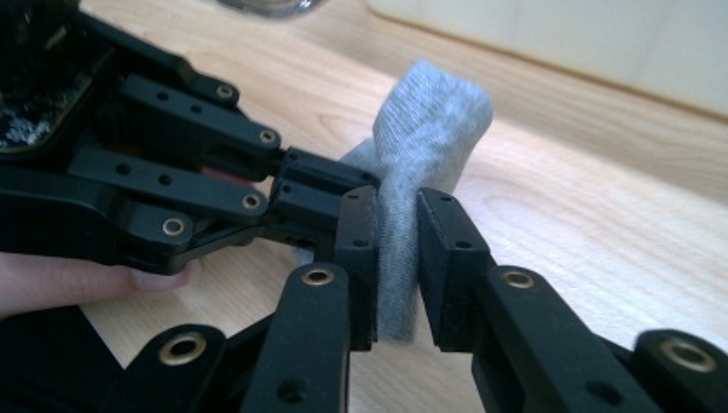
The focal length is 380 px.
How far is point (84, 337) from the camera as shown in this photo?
0.498 feet

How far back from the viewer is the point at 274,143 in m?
0.13

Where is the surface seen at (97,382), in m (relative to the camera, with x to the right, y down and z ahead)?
(-0.100, 0.066, 0.141)

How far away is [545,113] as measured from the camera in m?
0.17

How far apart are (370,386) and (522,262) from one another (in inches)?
2.74

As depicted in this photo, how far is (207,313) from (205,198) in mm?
67

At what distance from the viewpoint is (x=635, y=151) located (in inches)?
6.10

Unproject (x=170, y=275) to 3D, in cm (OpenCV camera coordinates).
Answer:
(-5.4, 1.9, 10.5)

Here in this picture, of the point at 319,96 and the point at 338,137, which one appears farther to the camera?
the point at 319,96

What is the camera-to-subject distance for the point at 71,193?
0.09 metres

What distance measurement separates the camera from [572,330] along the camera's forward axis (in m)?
0.05

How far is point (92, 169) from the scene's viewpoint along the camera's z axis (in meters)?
0.09

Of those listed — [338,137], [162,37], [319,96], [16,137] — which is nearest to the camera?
[16,137]

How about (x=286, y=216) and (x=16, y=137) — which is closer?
(x=16, y=137)

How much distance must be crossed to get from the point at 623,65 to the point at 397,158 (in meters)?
0.14

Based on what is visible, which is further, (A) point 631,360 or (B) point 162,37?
(B) point 162,37

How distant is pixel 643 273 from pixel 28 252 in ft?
0.60

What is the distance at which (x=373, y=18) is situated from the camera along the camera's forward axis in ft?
0.79

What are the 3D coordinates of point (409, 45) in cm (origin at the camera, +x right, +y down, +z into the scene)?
(2.7, -9.4, 21.9)

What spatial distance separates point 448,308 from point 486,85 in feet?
0.49

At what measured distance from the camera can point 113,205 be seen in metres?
0.09

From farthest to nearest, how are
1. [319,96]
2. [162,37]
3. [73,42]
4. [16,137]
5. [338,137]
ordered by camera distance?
[162,37]
[319,96]
[338,137]
[73,42]
[16,137]
